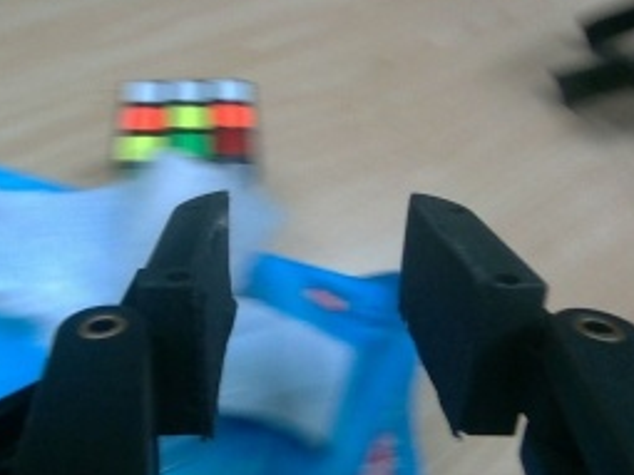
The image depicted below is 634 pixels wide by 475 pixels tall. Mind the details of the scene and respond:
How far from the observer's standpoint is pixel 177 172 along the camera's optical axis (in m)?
0.21

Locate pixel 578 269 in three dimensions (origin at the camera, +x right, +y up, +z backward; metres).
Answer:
(0.126, -0.015, -0.274)

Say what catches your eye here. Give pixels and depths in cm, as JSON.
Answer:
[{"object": "cube", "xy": [187, 120], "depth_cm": 22.7}]

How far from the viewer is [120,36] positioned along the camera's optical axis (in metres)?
0.36

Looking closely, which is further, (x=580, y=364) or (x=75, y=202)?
(x=75, y=202)

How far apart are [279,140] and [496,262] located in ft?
0.78

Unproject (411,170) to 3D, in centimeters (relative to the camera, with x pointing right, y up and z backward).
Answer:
(5.2, 3.8, -30.6)

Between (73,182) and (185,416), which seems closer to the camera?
(185,416)

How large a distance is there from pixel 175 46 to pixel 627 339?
350 millimetres

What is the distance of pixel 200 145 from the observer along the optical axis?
0.22 m

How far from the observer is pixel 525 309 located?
3.05 inches

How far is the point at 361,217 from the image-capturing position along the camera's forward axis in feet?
0.92

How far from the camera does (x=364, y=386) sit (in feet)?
0.71

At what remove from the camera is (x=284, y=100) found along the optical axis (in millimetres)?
332

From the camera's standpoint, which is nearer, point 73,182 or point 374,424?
point 374,424

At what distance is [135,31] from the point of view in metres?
0.37

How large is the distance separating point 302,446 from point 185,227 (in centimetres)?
13.3

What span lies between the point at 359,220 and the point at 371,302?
0.167 feet
